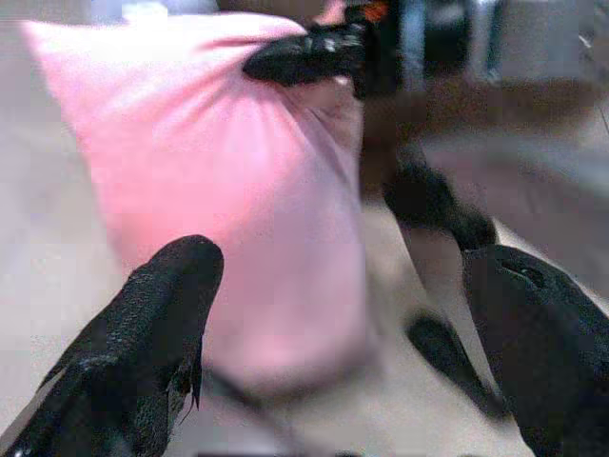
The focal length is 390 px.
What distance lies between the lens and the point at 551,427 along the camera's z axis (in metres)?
0.070

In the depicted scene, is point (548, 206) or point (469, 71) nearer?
point (469, 71)

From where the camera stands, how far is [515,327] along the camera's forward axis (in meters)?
0.080

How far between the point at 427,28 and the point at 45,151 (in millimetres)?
924

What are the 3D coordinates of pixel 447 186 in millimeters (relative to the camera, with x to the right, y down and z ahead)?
(136, -42, 386)

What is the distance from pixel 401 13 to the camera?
22.4 cm

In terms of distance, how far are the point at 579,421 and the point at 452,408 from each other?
1.972ft

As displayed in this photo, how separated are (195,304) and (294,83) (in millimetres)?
215

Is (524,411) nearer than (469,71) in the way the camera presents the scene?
Yes

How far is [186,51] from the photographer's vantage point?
265mm

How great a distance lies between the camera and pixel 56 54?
27.1cm

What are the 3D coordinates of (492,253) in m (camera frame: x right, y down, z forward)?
(0.043, 0.006, 0.091)

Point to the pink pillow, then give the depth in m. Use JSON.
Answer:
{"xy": [229, 180], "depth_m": 0.310}

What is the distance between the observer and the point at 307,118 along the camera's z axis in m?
0.306

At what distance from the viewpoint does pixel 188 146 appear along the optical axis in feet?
0.963

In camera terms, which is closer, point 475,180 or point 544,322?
point 544,322

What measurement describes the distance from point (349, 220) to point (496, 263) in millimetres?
300

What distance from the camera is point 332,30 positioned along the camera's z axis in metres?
0.239
